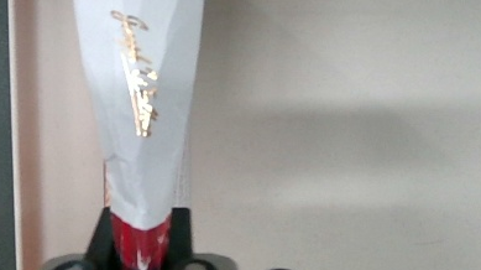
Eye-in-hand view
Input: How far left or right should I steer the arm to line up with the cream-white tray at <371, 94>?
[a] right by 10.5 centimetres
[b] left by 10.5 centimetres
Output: a
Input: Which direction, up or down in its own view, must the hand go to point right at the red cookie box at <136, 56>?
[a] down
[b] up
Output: b
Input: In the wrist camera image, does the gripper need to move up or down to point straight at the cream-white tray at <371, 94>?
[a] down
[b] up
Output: b
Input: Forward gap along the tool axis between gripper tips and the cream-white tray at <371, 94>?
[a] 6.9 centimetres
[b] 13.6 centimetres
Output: a
